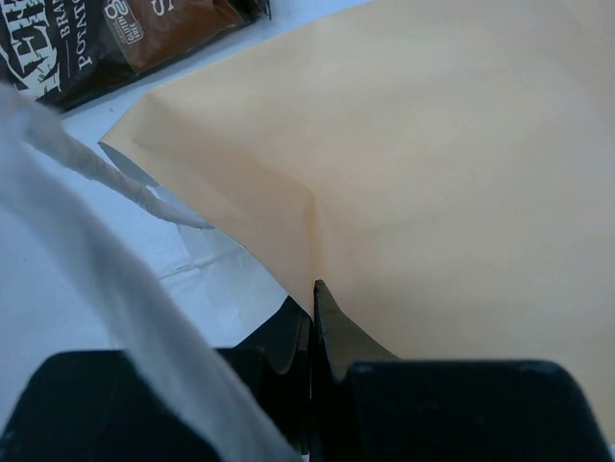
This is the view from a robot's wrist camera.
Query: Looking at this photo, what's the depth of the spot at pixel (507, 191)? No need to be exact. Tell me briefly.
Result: Maybe 0.24 metres.
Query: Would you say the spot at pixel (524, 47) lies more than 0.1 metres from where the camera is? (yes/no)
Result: Yes
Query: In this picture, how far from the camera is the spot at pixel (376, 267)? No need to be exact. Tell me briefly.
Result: That's 0.24 metres.
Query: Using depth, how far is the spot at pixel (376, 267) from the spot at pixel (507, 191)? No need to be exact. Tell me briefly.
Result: The distance is about 0.10 metres.
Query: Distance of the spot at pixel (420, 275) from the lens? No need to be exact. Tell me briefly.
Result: About 0.24 metres.
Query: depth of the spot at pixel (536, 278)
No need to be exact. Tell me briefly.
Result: Close to 0.23 metres.
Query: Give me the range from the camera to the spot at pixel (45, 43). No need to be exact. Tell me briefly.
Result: Somewhere near 0.33 metres.
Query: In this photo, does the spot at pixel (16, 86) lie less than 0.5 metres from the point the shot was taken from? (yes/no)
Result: Yes
